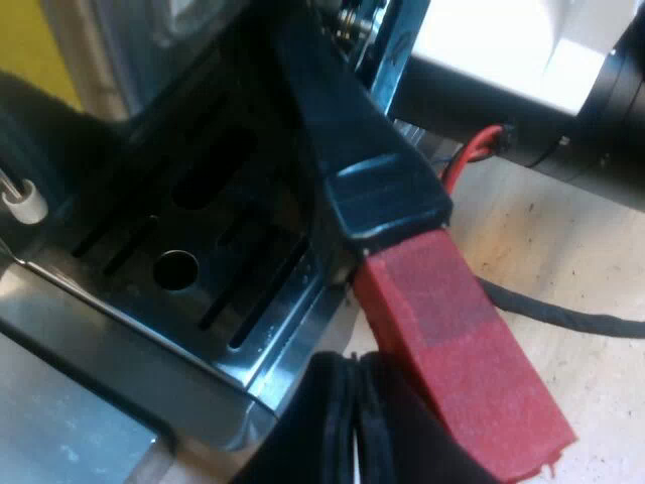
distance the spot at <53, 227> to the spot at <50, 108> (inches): 2.2
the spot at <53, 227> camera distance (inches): 10.3
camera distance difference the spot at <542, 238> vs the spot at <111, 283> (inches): 3.9
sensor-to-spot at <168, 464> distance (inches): 10.5
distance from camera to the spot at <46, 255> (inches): 10.2
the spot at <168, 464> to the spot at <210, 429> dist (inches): 1.9
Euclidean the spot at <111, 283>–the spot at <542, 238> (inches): 9.3
